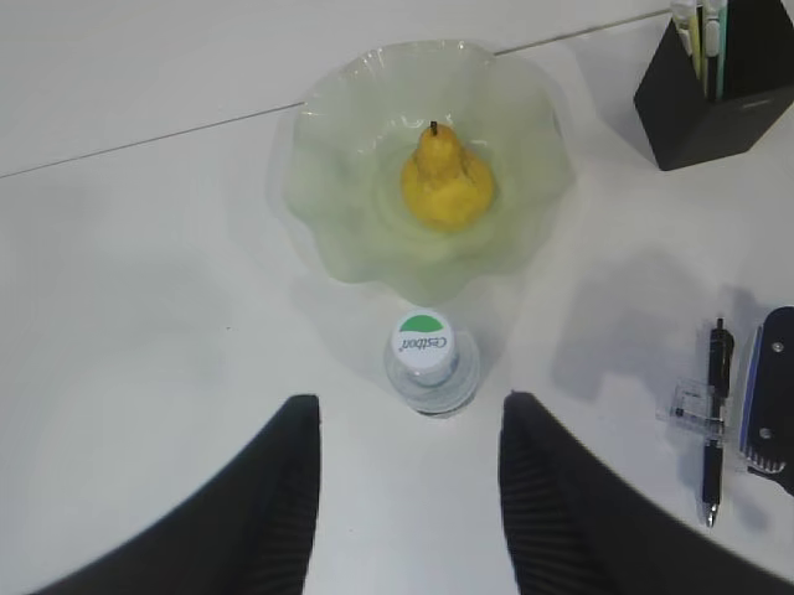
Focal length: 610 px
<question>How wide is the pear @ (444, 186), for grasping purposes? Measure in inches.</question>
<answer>2.8 inches</answer>
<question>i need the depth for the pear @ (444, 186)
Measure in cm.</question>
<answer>44.8 centimetres</answer>
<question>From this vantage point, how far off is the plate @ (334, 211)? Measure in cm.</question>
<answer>49.1 centimetres</answer>
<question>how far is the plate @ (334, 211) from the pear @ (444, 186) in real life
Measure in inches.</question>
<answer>3.8 inches</answer>
